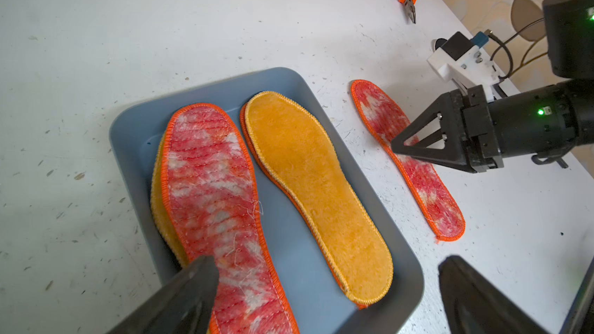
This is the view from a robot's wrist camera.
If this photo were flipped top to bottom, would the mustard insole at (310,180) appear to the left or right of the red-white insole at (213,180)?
right
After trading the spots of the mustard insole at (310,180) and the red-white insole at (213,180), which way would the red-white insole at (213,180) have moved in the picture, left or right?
right
